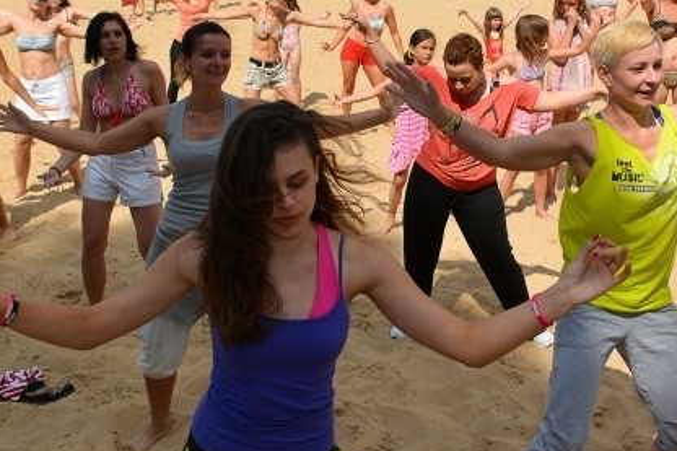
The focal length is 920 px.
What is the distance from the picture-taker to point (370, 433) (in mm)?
4990

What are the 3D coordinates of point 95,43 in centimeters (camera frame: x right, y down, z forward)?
(-156, -117, 583)

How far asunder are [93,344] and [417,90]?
155 centimetres

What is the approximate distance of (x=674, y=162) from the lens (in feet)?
11.6

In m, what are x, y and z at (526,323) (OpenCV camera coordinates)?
(0.56, 0.29, 2.73)

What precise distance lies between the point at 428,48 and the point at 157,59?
30.9 feet

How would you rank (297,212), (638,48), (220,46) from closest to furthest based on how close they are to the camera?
(297,212)
(638,48)
(220,46)

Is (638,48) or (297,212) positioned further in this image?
(638,48)

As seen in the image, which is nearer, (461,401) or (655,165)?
(655,165)

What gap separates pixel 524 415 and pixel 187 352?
2182 mm

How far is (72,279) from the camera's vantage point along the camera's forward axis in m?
7.26

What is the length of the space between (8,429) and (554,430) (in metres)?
3.08

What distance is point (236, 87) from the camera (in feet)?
45.6

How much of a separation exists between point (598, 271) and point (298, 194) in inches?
35.7

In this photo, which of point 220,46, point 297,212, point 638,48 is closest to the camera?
point 297,212

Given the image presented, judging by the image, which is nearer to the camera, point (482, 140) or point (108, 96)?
point (482, 140)

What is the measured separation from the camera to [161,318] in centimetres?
441

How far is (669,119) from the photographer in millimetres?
3649

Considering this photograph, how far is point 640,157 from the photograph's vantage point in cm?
353

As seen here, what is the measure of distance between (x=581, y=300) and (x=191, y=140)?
95.2 inches

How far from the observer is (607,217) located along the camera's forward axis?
3.57 meters

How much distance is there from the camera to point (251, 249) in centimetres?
262

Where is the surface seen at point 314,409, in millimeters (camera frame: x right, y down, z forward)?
(-69, 538, 2719)
